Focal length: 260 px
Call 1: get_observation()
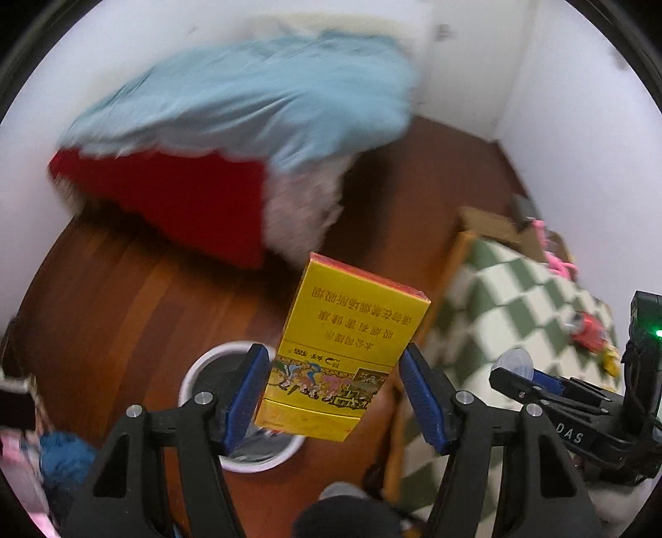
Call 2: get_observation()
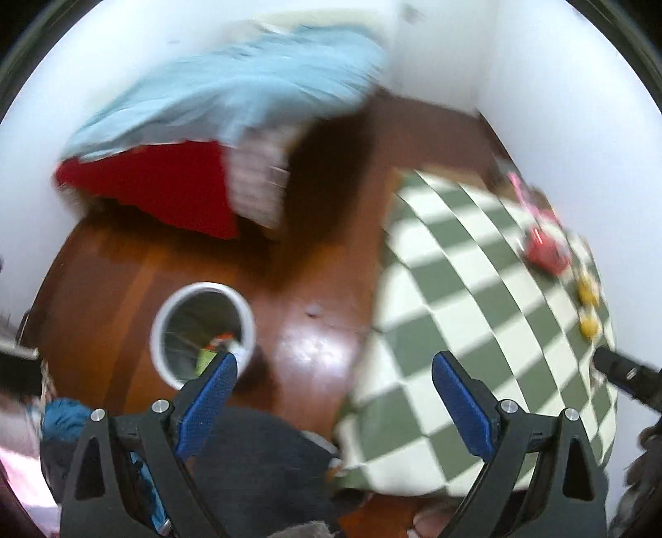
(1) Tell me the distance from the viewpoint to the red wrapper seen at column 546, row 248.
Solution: 345 millimetres.
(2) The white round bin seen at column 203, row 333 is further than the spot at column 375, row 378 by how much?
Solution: 320 millimetres.
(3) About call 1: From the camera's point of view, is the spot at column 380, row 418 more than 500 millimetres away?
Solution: Yes.
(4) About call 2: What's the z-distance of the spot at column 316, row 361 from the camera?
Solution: 729 millimetres.
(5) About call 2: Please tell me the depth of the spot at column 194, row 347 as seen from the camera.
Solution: 601 millimetres.
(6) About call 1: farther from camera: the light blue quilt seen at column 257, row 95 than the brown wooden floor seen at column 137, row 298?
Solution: No.
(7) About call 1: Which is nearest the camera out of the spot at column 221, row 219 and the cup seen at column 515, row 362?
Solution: The cup seen at column 515, row 362.
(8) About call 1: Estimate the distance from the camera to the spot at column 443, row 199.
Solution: 1254 millimetres.
